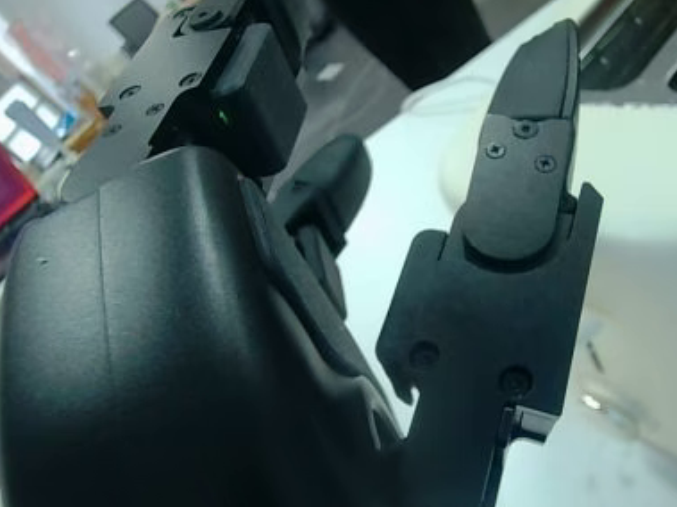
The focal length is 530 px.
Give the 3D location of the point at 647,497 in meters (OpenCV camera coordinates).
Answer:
(0.135, 0.107, 0.211)

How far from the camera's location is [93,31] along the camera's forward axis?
346.1cm

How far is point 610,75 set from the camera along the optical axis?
19.5cm

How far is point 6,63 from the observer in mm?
3585

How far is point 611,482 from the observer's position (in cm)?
22.4

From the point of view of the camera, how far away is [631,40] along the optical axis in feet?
0.650

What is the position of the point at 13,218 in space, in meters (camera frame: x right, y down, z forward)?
(-0.673, -0.069, 1.215)

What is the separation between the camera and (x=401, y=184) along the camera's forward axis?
491 millimetres

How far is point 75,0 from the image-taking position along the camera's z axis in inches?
134.02

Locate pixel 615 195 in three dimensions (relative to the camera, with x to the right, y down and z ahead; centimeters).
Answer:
(7.1, -1.5, 13.0)

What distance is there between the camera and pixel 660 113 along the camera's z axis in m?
0.138

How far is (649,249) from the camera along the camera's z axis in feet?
0.402
